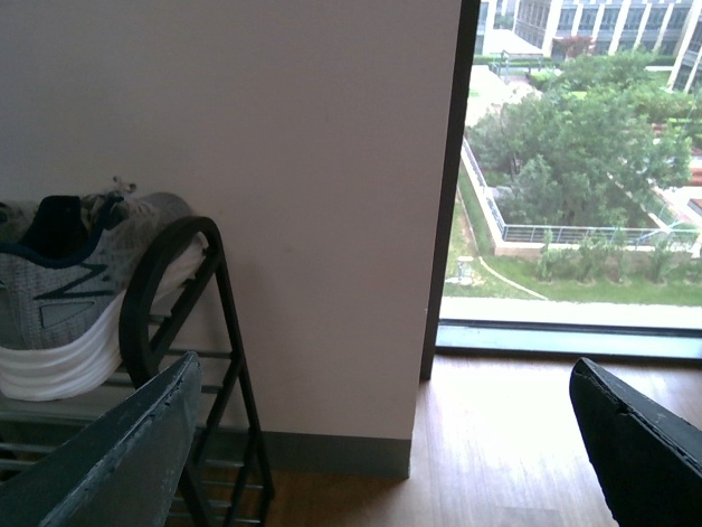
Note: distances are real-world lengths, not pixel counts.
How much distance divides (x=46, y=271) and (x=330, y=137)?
0.297m

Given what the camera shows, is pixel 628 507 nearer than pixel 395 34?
Yes

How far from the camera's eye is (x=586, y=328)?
107.6 centimetres

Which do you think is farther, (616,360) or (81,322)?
(616,360)

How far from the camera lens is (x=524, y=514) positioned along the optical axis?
2.528 ft

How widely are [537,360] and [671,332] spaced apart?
321 millimetres

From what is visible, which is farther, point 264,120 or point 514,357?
point 514,357

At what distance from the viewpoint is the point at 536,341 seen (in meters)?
1.065

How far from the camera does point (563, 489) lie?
804 millimetres

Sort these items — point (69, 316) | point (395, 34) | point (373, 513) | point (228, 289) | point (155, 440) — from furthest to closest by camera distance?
1. point (373, 513)
2. point (228, 289)
3. point (395, 34)
4. point (69, 316)
5. point (155, 440)

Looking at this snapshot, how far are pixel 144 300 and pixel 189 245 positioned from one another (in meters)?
0.140

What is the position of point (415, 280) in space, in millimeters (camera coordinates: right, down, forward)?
(83, 22, 577)

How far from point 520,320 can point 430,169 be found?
2.237 ft

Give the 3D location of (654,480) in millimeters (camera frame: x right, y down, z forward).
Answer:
(52, 37, 74)

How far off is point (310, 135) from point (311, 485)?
2.116 ft

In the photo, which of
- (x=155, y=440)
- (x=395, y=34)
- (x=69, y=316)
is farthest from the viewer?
(x=395, y=34)

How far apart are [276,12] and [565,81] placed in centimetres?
58.5

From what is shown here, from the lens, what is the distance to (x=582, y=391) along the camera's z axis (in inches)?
3.71

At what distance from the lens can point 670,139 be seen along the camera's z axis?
32.93 inches

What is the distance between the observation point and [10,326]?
0.304m

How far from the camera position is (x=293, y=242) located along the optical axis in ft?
1.800

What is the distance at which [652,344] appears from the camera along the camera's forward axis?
1057 mm

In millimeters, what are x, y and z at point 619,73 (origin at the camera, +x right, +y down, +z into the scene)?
(474, -335, 783)
